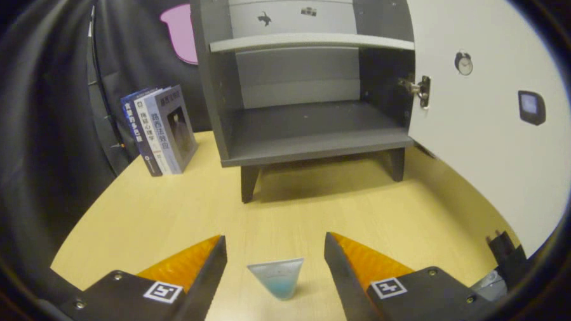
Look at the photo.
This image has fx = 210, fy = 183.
deeper of the metal hinge located at (421,89) and the dark grey cabinet located at (309,132): the dark grey cabinet
the spot at (145,154) z distance from camera: 0.52 meters
distance from camera to the light wooden table located at (170,215): 0.42 meters
nearer the camera, the spot at (166,280) or the spot at (355,186): the spot at (166,280)
the spot at (367,110) camera depth: 0.50 meters
